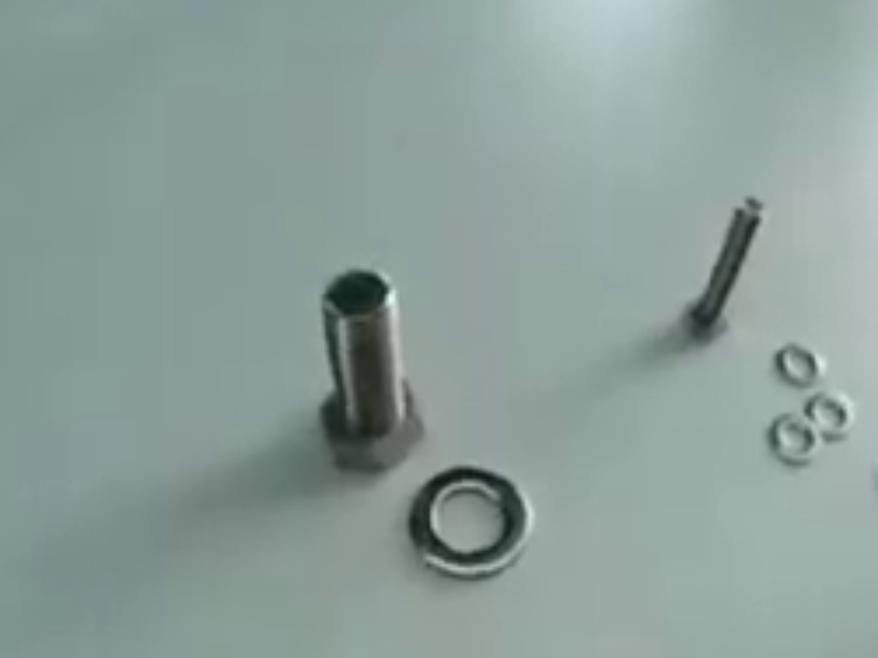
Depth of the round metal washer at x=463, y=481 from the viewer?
226 mm
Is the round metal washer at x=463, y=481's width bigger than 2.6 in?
no
